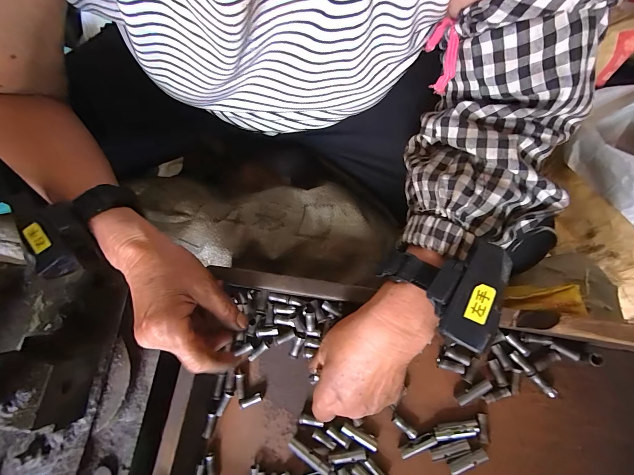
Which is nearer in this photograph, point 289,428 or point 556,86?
point 556,86

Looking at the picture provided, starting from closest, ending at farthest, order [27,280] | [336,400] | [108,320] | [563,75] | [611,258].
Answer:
[563,75]
[336,400]
[108,320]
[27,280]
[611,258]

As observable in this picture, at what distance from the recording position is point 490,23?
8.03 inches

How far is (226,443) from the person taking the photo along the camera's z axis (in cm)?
32.6

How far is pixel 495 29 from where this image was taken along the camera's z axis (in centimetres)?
20.6

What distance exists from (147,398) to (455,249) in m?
0.336

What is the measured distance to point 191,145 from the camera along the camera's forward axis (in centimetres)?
58.3

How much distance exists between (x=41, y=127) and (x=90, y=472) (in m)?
0.333

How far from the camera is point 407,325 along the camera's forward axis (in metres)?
0.234

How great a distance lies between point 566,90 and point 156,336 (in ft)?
1.104

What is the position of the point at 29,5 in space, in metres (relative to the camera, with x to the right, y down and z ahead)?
(-0.215, -0.174, 0.229)

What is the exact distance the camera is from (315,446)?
305 mm

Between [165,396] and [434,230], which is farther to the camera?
[165,396]

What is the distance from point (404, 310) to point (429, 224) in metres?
0.071

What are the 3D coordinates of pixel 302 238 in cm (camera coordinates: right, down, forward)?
(-1.7, 0.1, 37.1)

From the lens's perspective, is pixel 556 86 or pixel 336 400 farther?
pixel 336 400

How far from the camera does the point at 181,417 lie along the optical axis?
0.943ft

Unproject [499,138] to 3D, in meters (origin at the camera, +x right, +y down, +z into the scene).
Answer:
(0.139, -0.075, 0.233)

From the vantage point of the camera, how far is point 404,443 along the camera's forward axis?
0.300 metres

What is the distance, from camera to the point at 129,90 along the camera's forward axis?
20.09 inches

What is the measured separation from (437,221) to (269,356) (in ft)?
0.759

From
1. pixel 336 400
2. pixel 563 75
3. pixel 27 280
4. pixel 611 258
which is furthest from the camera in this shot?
pixel 611 258

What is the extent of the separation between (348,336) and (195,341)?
0.122 metres
